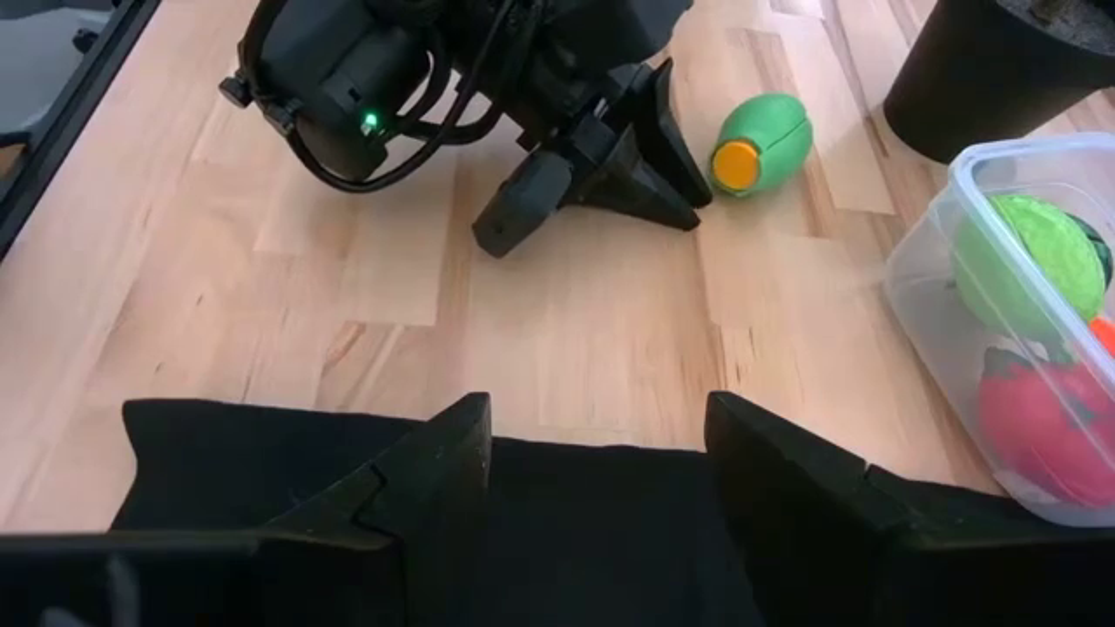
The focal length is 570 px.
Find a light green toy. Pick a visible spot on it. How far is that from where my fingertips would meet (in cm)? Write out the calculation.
Where the fingertips would meet: pixel (610, 414), depth ≈ 10.9 cm
Light green toy: pixel (763, 141), depth ≈ 30.9 cm
Forward = object depth - fingertip depth = 30.9 - 10.9 = 20.0 cm
Right of the fingertips ≈ 10.4 cm
Down from the fingertips ≈ -11.5 cm
Distance = √(forward² + right² + down²) = √(20.0² + 10.4² + (-11.5)²) = 25.3 cm
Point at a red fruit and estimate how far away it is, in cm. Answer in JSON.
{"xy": [1039, 436], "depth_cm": 24.1}
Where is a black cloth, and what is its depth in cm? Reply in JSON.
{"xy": [610, 551], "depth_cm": 21.8}
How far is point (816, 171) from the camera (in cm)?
36.2
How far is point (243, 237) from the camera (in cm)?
27.6
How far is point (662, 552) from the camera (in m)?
0.221
